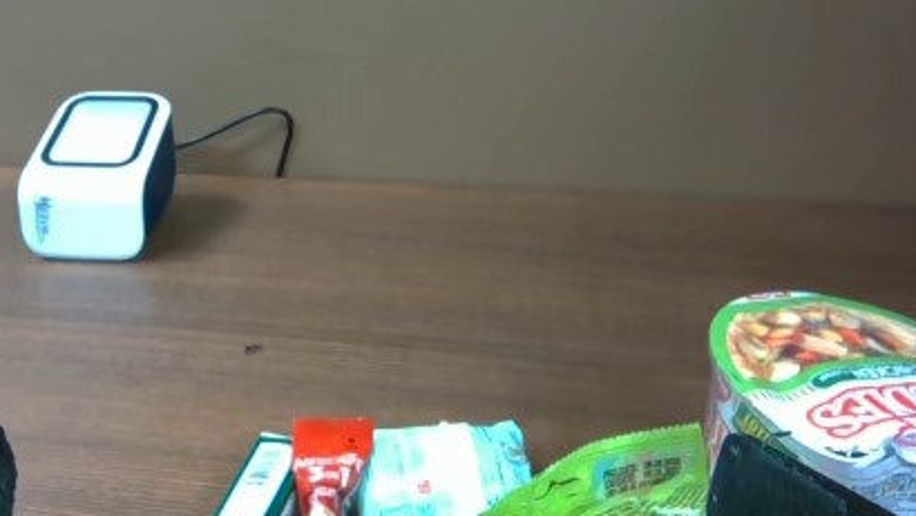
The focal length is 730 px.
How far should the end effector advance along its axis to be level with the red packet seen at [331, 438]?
Approximately 16.1 cm
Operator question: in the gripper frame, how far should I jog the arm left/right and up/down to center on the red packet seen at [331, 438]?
1.3 cm left, 14.4 cm down
